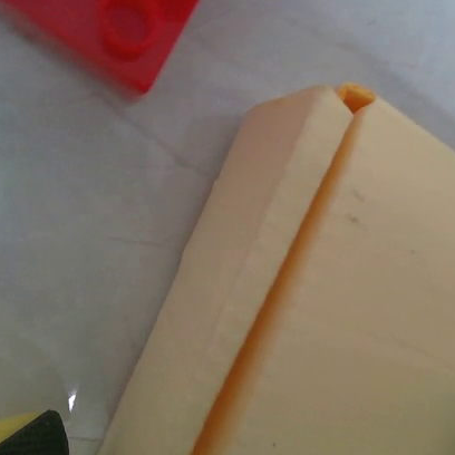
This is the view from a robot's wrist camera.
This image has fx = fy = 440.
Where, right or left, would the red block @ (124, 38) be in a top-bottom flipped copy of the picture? left
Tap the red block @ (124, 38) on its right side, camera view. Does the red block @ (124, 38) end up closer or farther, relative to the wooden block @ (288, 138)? farther
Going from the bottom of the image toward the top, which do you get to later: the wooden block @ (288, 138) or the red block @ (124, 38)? the red block
